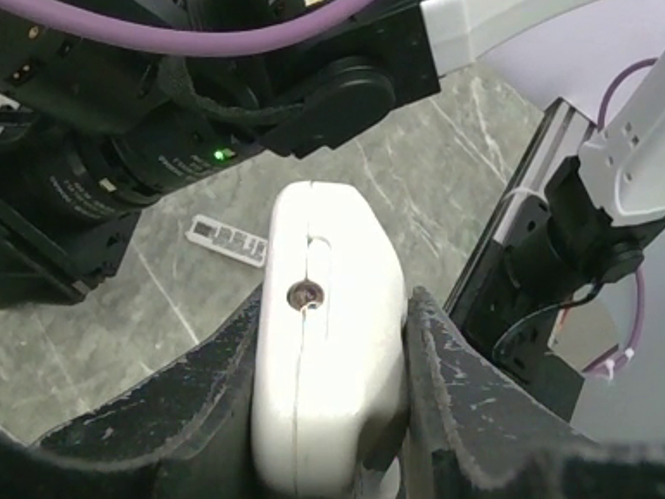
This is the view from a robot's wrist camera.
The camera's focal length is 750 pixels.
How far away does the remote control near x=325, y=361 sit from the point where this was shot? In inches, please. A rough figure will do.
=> Close to 4 in.
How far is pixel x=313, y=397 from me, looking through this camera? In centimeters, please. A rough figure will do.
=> Around 9 cm.
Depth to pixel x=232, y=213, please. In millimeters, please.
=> It's about 546 mm away.
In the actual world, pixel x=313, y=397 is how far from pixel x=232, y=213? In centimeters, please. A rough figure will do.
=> Approximately 46 cm.
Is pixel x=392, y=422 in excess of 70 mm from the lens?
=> yes
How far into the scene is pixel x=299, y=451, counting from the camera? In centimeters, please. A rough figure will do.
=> Pixel x=299, y=451 sits about 9 cm away.
